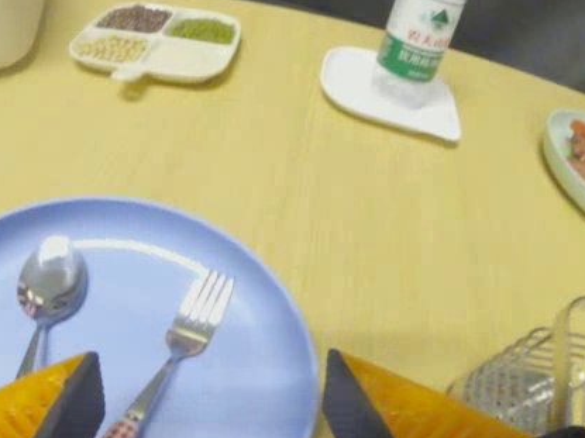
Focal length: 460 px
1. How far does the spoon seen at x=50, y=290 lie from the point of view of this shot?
214 millimetres
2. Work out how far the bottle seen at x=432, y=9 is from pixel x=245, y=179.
237 millimetres
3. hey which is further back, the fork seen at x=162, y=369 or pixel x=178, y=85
pixel x=178, y=85
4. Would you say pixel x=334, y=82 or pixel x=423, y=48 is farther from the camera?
pixel x=334, y=82
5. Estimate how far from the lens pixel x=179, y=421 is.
194 millimetres
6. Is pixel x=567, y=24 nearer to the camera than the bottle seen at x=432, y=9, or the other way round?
the bottle seen at x=432, y=9
